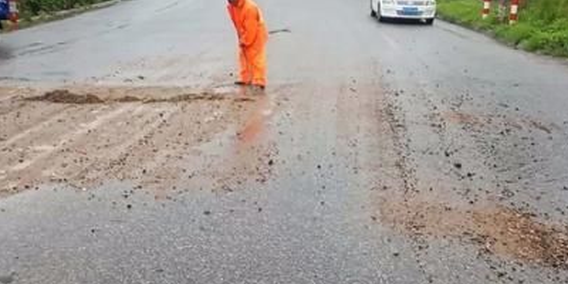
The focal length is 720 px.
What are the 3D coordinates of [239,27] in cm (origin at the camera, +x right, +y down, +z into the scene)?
(-61, -155, 973)

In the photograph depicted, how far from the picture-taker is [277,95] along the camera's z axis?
9070 millimetres

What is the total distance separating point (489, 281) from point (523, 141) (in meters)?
3.47

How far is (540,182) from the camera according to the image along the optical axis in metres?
5.82

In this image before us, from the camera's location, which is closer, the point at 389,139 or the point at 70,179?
the point at 70,179

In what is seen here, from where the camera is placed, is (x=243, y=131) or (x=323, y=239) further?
(x=243, y=131)

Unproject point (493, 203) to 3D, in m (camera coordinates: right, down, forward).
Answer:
(1.52, 0.45, 5.26)

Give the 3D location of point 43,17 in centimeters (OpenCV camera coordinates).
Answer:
(-718, -371, 2149)

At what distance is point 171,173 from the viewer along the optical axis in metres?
5.77

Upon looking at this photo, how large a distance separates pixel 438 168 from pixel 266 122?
2.13 meters

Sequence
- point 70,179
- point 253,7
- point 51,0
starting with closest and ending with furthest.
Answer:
point 70,179 < point 253,7 < point 51,0

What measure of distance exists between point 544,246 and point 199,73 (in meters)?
7.15

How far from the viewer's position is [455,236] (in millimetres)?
4633

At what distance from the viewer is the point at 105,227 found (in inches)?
183

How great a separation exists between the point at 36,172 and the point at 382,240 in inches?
112

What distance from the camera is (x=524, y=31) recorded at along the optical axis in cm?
1694

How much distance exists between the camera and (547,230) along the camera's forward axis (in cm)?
477

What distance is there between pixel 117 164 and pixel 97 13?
20.0 meters

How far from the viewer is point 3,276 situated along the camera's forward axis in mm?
3949

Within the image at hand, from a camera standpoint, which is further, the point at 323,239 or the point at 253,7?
the point at 253,7

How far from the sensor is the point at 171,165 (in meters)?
6.00

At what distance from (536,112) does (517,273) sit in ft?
16.0

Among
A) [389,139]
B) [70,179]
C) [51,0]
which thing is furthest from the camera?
[51,0]
